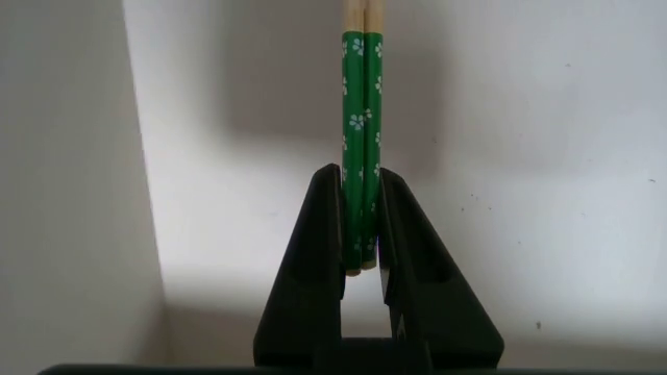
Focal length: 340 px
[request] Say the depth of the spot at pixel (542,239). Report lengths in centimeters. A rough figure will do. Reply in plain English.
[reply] Looking through the camera, the spot at pixel (542,239) is about 16 cm away.
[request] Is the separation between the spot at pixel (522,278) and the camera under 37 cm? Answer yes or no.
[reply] Yes
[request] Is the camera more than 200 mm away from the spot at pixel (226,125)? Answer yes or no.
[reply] No
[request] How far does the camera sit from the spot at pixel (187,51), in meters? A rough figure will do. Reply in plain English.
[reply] The z-distance from the camera to the spot at pixel (187,51) is 0.14 m.
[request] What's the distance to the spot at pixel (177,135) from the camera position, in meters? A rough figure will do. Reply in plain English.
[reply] The camera is separated from the spot at pixel (177,135) by 0.15 m.
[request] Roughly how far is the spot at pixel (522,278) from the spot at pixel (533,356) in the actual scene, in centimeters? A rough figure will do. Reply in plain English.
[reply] The direct distance between the spot at pixel (522,278) and the spot at pixel (533,356) works out to 6 cm.
